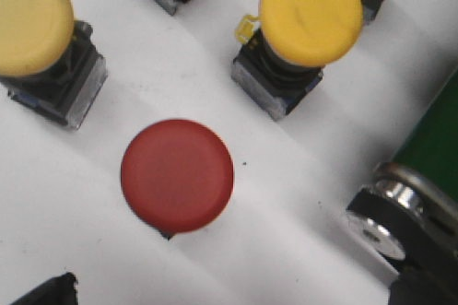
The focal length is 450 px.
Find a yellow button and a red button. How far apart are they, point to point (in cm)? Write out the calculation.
Yellow button: at (16, 37), depth ≈ 14.8 cm
Red button: at (177, 168), depth ≈ 15.1 cm
Gap across the image ≈ 6.7 cm
Depth gap = 15.1 - 14.8 = 0.3 cm
Straight-line distance = √(gap across the image² + depth gap²) = √(6.7² + 0.3²) = 6.7 cm
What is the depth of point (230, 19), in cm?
23.6
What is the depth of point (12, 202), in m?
0.21
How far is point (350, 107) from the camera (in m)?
0.24
